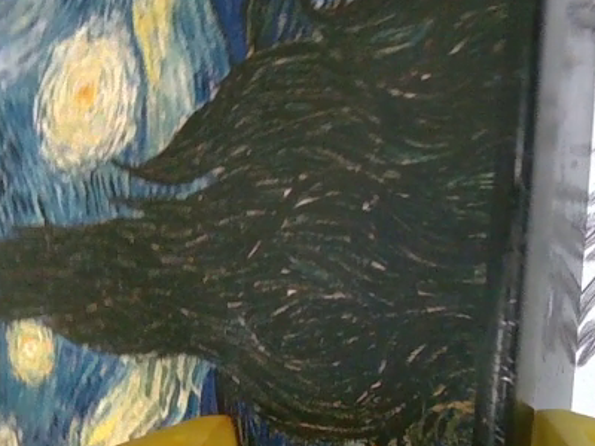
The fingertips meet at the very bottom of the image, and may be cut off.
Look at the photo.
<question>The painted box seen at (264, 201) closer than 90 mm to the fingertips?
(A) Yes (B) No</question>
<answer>(A) Yes</answer>
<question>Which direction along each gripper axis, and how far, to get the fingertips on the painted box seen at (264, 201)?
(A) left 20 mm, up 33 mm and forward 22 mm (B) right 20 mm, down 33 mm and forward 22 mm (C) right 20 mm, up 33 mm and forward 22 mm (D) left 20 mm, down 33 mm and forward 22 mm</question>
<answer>(A) left 20 mm, up 33 mm and forward 22 mm</answer>
